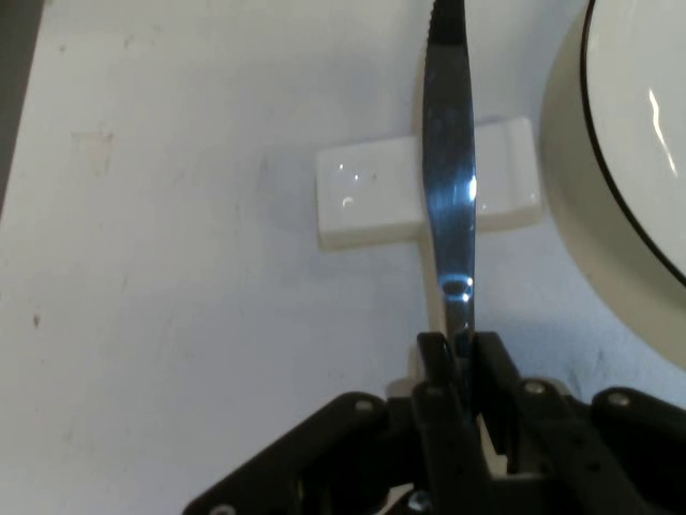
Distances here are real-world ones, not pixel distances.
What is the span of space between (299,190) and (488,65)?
0.083 meters

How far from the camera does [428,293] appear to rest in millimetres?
225

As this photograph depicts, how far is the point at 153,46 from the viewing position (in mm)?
277

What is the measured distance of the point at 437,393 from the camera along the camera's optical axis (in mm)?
136

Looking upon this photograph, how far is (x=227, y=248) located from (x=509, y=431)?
0.461 ft

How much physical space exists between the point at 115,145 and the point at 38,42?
69 millimetres

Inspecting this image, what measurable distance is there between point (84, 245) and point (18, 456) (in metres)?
0.083

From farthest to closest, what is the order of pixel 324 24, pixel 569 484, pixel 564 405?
pixel 324 24, pixel 564 405, pixel 569 484

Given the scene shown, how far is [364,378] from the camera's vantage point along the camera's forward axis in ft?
0.731

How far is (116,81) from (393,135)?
0.406 ft

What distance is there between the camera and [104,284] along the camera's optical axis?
10.02 inches

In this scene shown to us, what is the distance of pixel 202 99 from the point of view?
266 millimetres

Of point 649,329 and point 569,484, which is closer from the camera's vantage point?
point 569,484

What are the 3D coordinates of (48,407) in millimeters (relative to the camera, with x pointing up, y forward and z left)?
(-57, 247, 111)

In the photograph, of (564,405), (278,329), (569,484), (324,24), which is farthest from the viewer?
(324,24)

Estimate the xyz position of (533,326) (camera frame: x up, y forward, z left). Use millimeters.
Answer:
(-23, 215, -62)

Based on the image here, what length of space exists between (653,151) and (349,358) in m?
0.117

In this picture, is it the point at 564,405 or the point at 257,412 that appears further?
the point at 257,412

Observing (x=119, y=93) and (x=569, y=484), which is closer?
(x=569, y=484)

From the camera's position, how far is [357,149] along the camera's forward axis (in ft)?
0.768

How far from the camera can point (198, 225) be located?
0.826ft

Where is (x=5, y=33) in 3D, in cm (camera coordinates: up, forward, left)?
(10.2, 30.0, 15.5)

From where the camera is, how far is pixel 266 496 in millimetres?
103
